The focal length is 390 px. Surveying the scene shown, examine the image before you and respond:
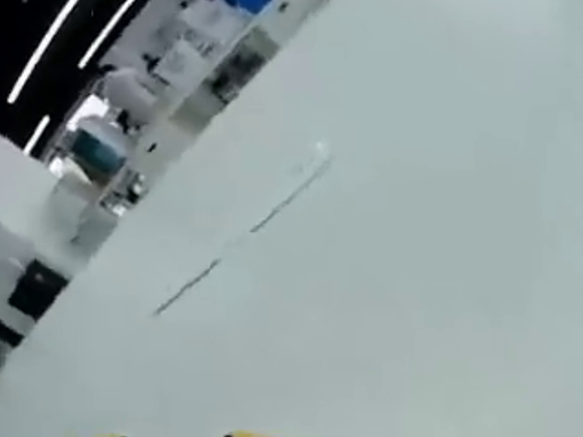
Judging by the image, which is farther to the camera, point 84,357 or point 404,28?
point 84,357

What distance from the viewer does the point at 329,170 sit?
0.384m

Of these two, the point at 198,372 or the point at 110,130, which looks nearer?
the point at 198,372

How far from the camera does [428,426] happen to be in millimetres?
159

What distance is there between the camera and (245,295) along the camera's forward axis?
0.349m

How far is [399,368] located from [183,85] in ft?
7.508

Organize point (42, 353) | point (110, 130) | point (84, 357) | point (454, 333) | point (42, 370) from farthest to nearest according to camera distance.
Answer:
point (110, 130)
point (42, 353)
point (42, 370)
point (84, 357)
point (454, 333)

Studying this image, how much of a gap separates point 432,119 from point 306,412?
24.7cm

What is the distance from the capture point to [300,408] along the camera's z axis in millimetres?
218

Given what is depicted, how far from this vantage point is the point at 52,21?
12.591 feet

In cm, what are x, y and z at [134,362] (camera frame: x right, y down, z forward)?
(-18.4, 17.4, 41.3)

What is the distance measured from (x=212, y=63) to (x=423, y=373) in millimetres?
2284

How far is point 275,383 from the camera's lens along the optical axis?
24.8 centimetres

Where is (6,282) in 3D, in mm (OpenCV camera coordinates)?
(-2313, 487, 2522)

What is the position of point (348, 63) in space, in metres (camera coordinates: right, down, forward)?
(0.092, -0.220, 0.524)

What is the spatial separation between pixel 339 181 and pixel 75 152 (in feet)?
7.862

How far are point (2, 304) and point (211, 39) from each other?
2.784 meters

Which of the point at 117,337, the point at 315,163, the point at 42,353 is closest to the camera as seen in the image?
the point at 315,163

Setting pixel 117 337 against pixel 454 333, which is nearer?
pixel 454 333

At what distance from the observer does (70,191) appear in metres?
2.360

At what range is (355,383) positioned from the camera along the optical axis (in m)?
0.207

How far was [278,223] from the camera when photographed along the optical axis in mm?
394

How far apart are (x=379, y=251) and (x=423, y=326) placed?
0.074 metres
